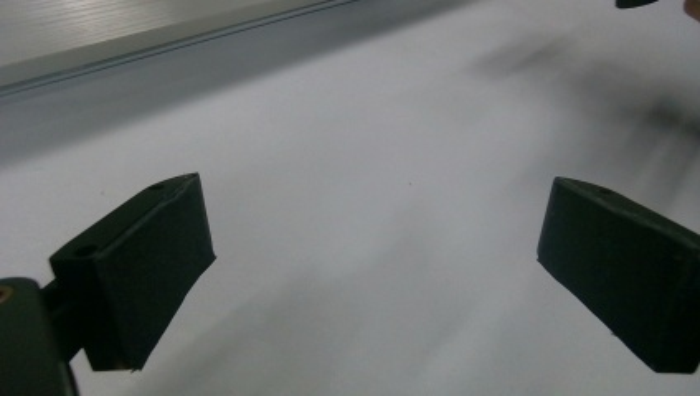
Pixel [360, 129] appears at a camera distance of 19.3 centimeters.
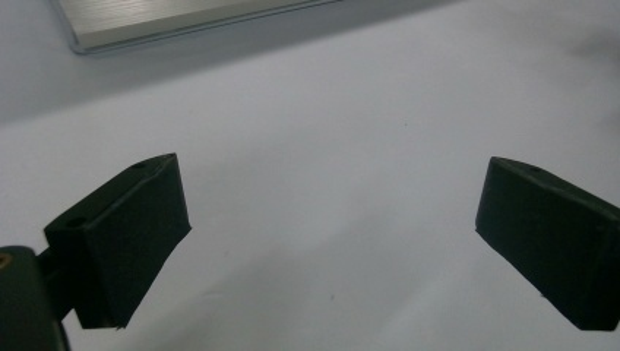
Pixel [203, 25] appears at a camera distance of 23.3 centimeters.
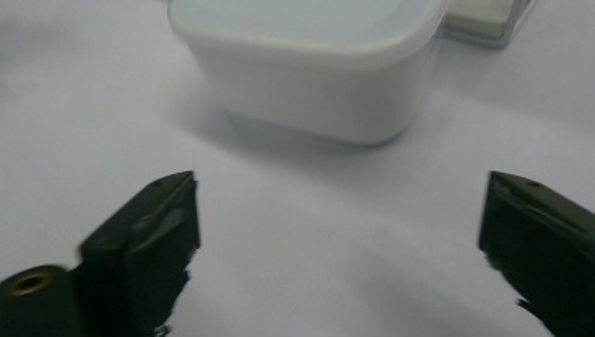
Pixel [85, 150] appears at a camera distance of 21.4 centimeters.
